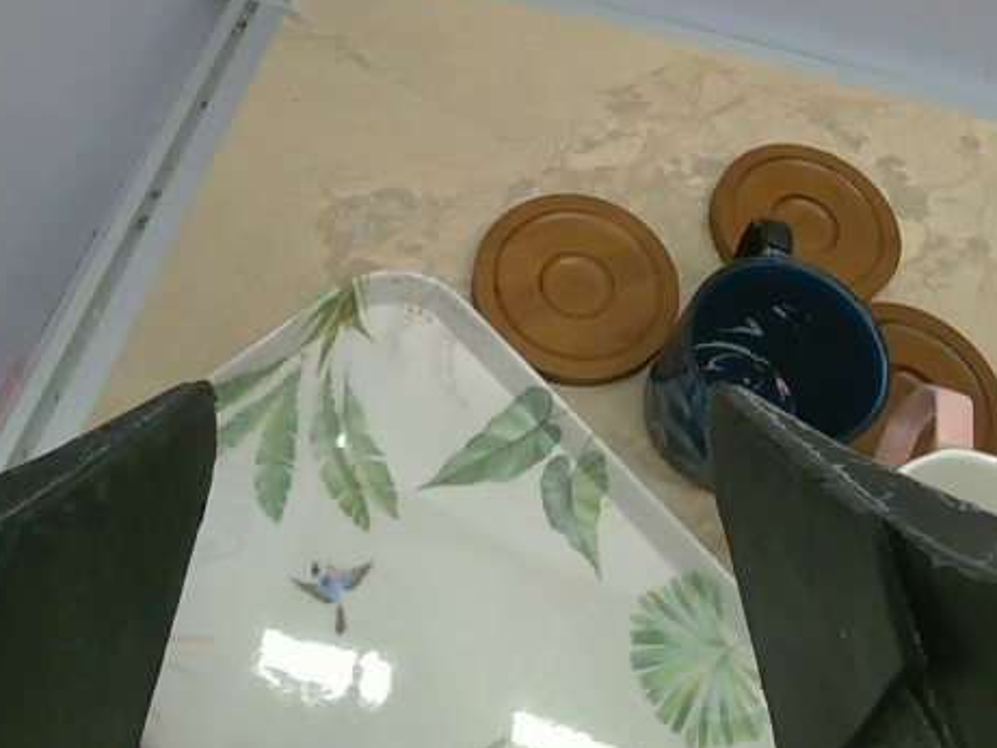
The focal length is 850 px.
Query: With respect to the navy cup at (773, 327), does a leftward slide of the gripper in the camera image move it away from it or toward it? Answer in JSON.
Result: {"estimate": "away from it"}
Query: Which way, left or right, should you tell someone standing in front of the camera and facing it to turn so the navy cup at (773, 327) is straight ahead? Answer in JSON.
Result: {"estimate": "left"}
